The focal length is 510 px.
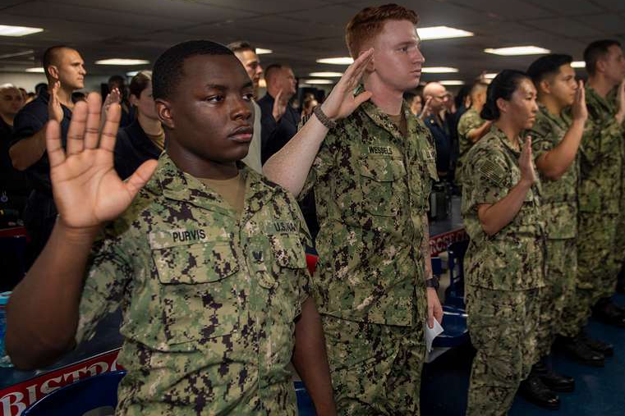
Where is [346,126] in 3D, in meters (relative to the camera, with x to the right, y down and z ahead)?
(0.12, -0.29, 1.78)

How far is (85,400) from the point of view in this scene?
160cm

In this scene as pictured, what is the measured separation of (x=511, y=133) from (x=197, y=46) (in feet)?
5.54

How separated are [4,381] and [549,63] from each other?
9.65 ft

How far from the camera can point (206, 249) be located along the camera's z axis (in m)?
1.09

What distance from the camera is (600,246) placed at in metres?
3.45

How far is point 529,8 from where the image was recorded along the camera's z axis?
5034 mm

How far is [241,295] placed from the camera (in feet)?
3.64

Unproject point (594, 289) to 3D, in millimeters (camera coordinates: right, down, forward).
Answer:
(1966, 568, 3438)

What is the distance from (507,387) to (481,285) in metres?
0.47

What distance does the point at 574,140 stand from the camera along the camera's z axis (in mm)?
2515

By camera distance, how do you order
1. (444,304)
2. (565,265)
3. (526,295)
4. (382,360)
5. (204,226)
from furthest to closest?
1. (444,304)
2. (565,265)
3. (526,295)
4. (382,360)
5. (204,226)

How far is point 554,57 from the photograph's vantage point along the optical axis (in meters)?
2.85

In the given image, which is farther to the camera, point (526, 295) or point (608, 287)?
point (608, 287)

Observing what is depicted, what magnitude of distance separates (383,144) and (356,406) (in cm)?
91

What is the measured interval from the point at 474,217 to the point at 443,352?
140cm

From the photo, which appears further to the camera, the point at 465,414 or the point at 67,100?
the point at 67,100

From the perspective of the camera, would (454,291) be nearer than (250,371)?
No

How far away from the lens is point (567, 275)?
2747 mm

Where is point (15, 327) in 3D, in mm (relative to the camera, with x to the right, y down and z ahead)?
(-515, 207, 947)

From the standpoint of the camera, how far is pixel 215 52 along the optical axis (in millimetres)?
1153

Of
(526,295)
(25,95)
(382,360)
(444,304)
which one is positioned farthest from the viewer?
(25,95)

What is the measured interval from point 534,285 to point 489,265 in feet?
0.72
